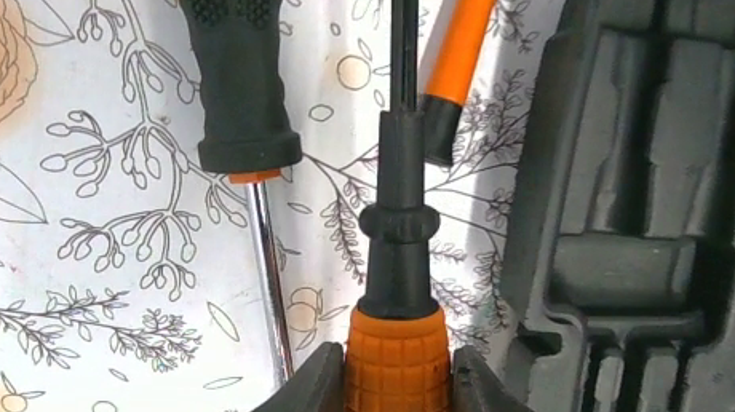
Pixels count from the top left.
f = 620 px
Seen in this image, does the black-handled driver near [234, 34] lie right or left of the gripper? Answer: Left.
can you tell me if the case near [727, 209] is down or up from the black-and-orange screwdriver near [464, 27] in the picture? Answer: Down.
Someone wants to drag the black-handled driver near [234, 34] to the case near [727, 209]. Do they drag it right or left in the picture? Answer: Right.
Compared to the case near [727, 209], is the black-handled driver near [234, 34] down or up on screen? Answer: Up.
Looking at the picture, would you say the black-and-orange screwdriver near [464, 27] is left or right of the case near [727, 209]? Answer: Left.
